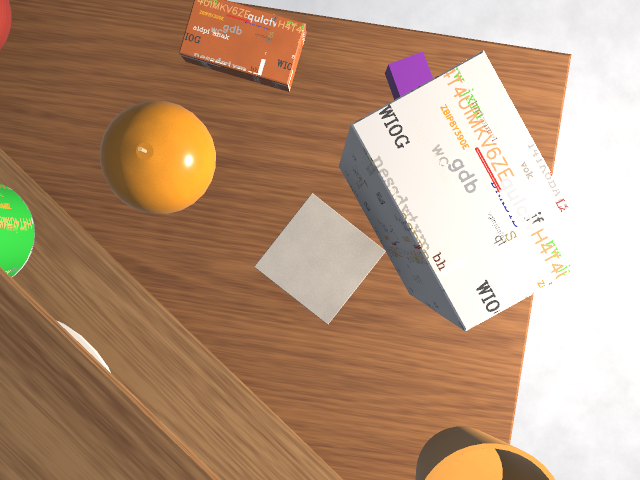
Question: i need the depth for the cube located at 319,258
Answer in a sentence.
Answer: The distance between the lens and the cube located at 319,258 is 38.5 centimeters.

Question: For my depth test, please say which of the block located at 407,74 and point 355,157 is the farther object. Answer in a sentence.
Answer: Given the block located at 407,74 and point 355,157, the farther one from the lens is the block located at 407,74.

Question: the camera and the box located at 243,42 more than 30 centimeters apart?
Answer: yes

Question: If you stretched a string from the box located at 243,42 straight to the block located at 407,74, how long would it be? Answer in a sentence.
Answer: The direct distance between the box located at 243,42 and the block located at 407,74 works out to 11.1 centimeters.

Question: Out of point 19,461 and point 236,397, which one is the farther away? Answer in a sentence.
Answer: As for point 19,461 and point 236,397, the farther away is point 236,397.

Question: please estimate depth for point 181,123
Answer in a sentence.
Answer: Point 181,123 has a depth from the camera of 38.5 centimeters.

